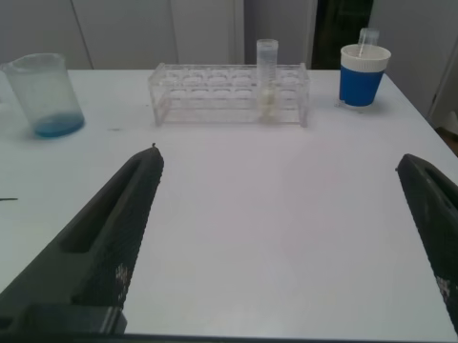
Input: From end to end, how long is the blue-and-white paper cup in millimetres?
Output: Roughly 96 mm
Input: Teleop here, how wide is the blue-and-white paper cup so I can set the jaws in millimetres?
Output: Roughly 63 mm
